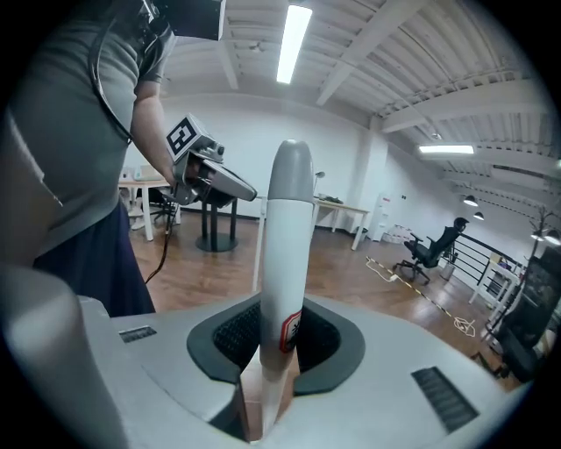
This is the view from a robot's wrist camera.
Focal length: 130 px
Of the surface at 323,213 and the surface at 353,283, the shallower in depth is the surface at 353,283.
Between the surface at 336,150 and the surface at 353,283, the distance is 2.9 meters.
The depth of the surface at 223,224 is 2.7 meters.
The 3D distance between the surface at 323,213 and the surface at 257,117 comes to 2.9 meters.
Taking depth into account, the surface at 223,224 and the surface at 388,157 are 4.9 meters apart.
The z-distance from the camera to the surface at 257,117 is 2.5 meters.
